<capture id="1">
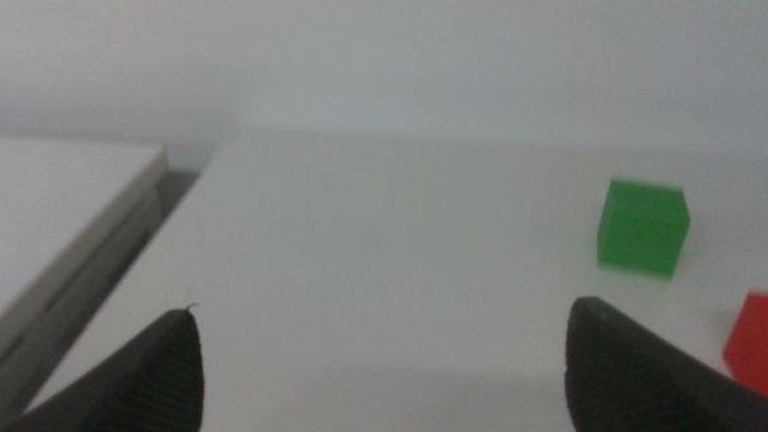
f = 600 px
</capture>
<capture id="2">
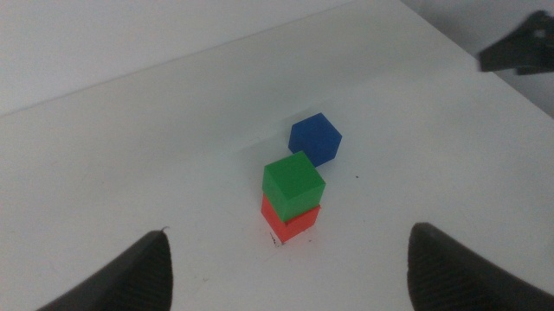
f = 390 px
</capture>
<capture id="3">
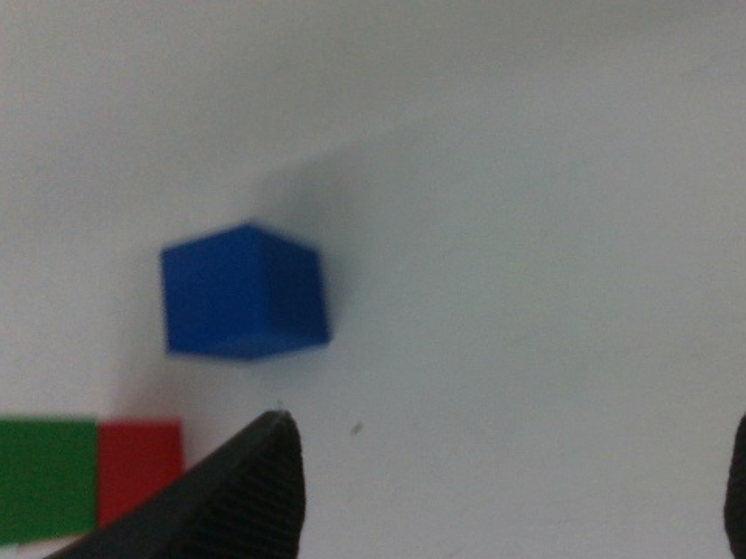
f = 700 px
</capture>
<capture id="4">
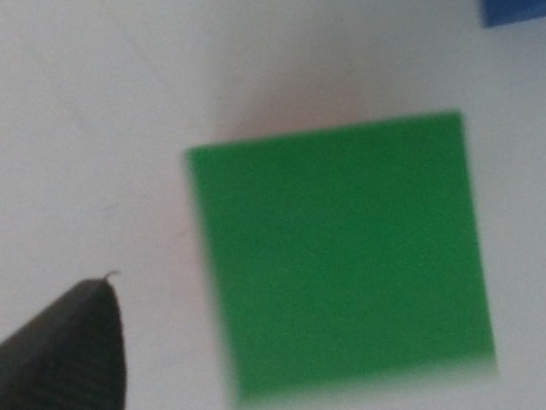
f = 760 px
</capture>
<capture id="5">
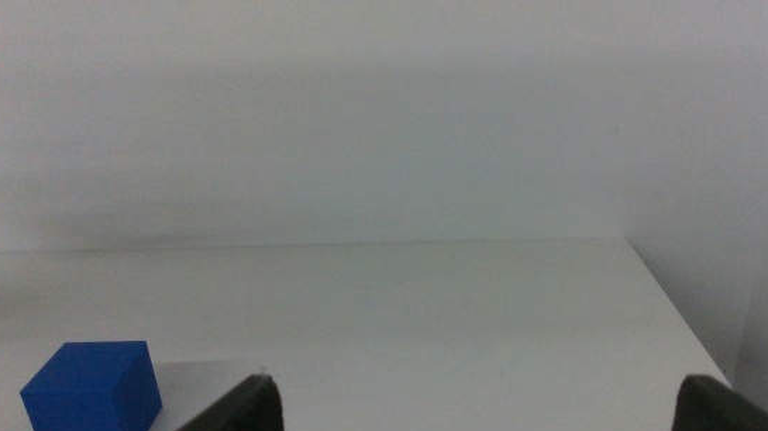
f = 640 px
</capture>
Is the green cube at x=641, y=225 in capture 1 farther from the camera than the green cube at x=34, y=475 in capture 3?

yes

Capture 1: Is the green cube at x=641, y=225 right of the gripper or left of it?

right

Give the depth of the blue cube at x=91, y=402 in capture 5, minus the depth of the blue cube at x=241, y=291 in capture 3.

55 millimeters

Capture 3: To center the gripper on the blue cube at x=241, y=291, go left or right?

left

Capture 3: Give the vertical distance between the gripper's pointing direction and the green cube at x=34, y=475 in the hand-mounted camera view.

down: 86 millimeters

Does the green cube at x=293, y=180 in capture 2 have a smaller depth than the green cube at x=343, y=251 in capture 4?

no

